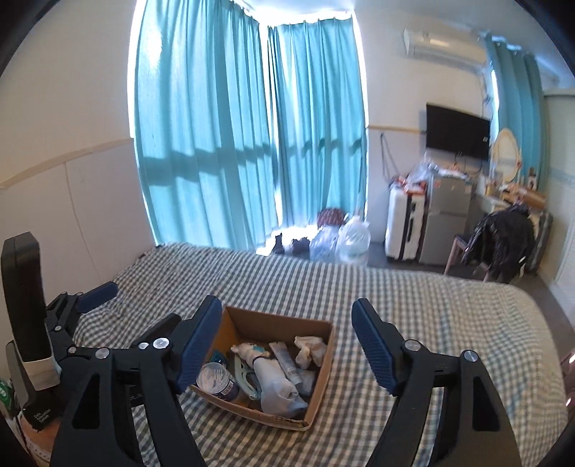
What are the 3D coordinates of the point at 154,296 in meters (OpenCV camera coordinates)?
(-0.421, 0.177, 0.597)

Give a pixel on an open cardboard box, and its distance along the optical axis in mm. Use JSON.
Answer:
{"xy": [322, 372], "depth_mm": 290}

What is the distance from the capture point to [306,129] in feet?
6.707

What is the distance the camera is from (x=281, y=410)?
0.274 meters

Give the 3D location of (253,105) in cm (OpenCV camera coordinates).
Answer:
(-28.8, -116.4, 163.3)

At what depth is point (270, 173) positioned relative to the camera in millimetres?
2145

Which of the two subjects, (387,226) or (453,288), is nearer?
(453,288)

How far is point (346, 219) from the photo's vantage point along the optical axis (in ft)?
7.288

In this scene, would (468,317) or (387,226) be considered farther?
(387,226)

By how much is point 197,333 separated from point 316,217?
2.434m

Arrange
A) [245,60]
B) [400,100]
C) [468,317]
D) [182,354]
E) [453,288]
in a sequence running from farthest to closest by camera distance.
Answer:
[400,100] > [245,60] > [453,288] > [468,317] > [182,354]

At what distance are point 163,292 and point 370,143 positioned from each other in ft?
6.618

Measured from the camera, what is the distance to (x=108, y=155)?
1.933ft

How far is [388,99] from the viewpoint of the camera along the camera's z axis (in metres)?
1.587

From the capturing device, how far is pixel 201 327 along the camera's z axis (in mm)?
94

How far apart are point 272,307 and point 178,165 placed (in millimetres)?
948

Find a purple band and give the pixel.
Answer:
[257, 357]

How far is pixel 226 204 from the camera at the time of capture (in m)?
1.495

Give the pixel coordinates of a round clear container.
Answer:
[216, 381]

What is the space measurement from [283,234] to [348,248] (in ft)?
3.182
